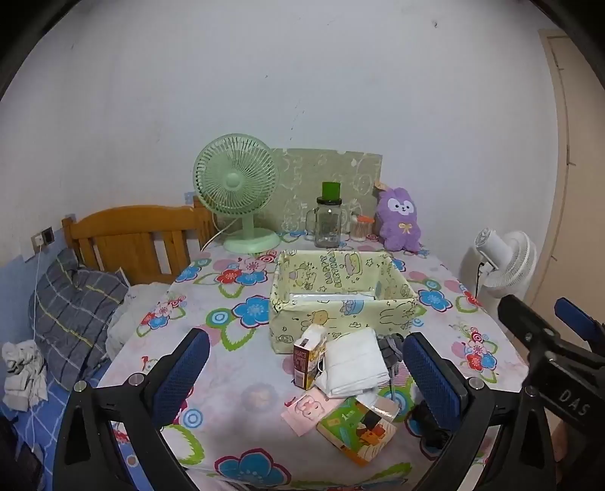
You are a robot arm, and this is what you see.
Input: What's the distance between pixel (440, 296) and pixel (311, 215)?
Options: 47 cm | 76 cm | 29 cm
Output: 47 cm
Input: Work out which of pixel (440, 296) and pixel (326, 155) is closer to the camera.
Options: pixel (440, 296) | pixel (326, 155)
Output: pixel (440, 296)
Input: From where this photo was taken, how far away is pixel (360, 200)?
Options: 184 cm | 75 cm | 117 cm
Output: 75 cm
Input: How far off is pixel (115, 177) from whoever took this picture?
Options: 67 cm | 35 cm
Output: 67 cm
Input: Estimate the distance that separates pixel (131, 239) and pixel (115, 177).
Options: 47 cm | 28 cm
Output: 28 cm
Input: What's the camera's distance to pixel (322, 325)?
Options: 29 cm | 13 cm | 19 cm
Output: 29 cm
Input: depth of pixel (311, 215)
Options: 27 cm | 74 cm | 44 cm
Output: 74 cm
